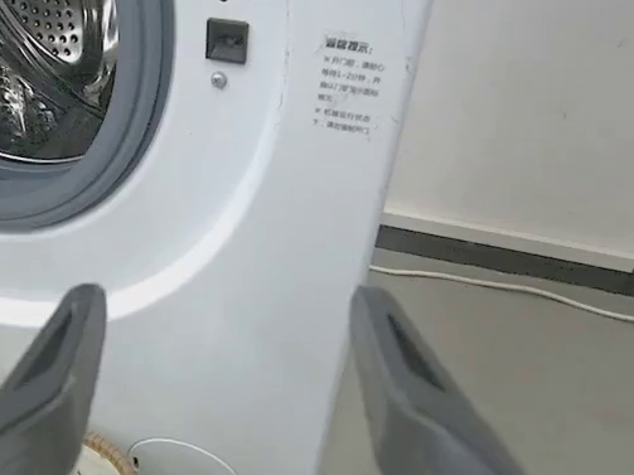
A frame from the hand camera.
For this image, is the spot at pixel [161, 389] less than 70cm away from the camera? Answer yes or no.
yes
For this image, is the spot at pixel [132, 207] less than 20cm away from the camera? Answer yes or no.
no
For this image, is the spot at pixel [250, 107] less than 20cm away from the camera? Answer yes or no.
no
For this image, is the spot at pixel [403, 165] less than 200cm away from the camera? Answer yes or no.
yes
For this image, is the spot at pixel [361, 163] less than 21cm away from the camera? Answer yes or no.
no
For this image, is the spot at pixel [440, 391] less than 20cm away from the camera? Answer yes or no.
yes
